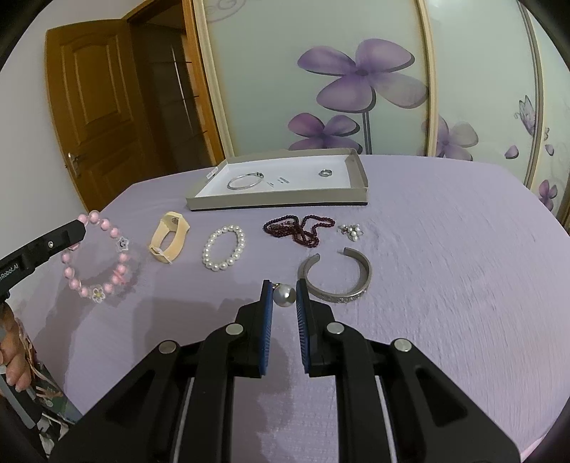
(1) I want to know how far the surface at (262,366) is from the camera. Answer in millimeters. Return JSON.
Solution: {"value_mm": 66}
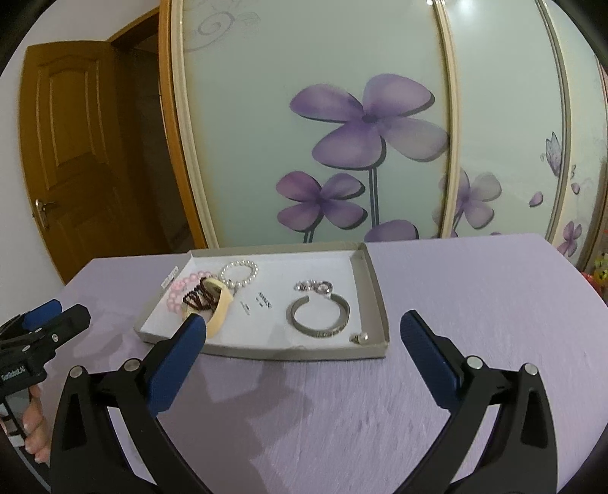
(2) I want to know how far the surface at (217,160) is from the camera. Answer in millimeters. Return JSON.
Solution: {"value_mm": 652}
